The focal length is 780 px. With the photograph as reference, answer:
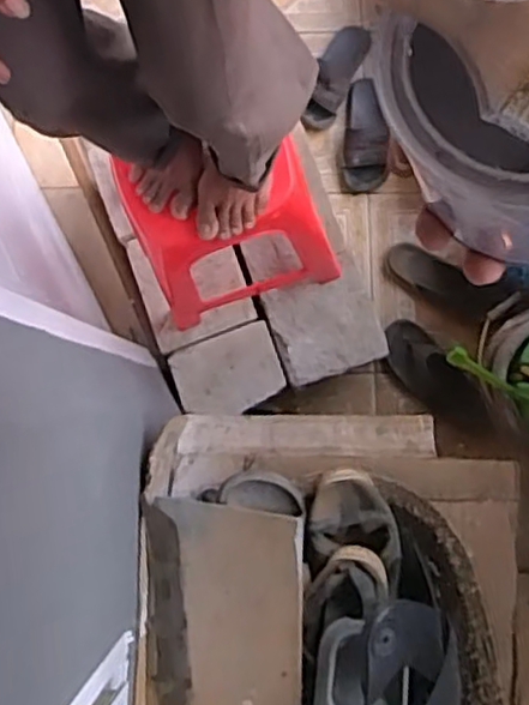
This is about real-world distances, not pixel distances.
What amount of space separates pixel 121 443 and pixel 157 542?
17.0 cm

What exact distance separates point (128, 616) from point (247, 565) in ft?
0.545

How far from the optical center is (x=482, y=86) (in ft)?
0.752

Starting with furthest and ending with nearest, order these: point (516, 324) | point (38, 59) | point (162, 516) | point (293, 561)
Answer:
point (516, 324), point (162, 516), point (293, 561), point (38, 59)

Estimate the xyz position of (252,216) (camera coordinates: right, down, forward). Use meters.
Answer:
(-0.016, -0.186, 1.044)

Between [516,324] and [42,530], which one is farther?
[516,324]

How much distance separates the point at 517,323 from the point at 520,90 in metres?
1.309

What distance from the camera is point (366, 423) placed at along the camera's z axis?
1200 millimetres

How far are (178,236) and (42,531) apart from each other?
0.478 metres

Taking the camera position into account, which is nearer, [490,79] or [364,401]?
[490,79]

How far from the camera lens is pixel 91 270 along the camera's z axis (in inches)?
65.15

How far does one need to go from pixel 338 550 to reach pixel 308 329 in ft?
1.678

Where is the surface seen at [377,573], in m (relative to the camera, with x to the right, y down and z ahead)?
(0.145, 0.275, 1.051)

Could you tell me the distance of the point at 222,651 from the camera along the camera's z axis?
3.465ft

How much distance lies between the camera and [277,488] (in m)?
1.084

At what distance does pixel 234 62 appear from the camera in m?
0.577

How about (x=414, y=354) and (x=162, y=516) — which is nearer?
(x=162, y=516)

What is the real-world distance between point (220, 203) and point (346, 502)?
433 mm

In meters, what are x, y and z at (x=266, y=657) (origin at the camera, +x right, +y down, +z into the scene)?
(0.005, 0.361, 1.022)

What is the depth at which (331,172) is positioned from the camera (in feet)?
5.572

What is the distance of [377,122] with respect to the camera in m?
1.676

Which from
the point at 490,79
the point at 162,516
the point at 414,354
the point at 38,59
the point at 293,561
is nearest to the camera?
the point at 490,79

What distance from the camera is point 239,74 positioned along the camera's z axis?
59.7cm
